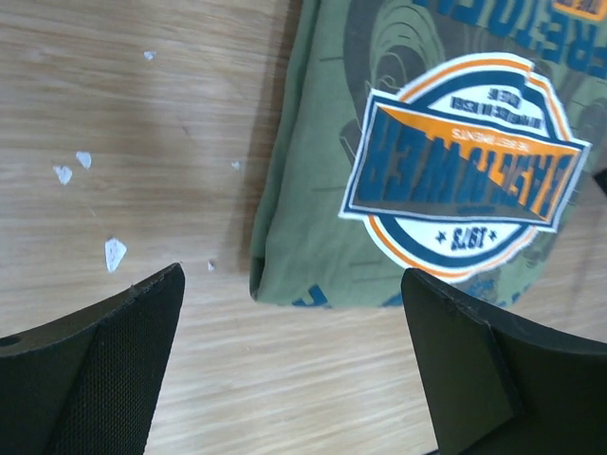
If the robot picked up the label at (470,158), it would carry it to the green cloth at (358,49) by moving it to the left in the frame.
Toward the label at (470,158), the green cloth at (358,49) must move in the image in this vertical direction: down.
